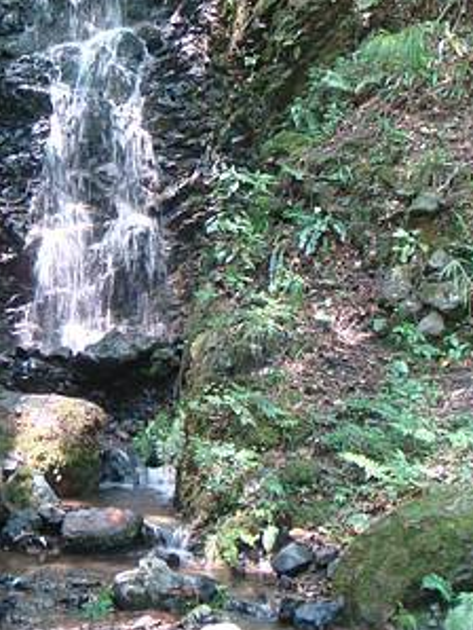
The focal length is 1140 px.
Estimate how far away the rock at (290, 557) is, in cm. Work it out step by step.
Endpoints: (271, 559), (314, 559)
Physical size ~ 25.9 cm
Size in the image = 314 - 271 = 43 px
Distance from the camera = focal length * physical size / size in the image = 1140 * 25.9 / 43 = 686.7 cm
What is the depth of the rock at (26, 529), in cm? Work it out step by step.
Endpoints: (1, 539), (46, 539)
Physical size ~ 29.3 cm
Size in the image = 46 - 1 = 45 px
Distance from the camera = focal length * physical size / size in the image = 1140 * 29.3 / 45 = 742.3 cm
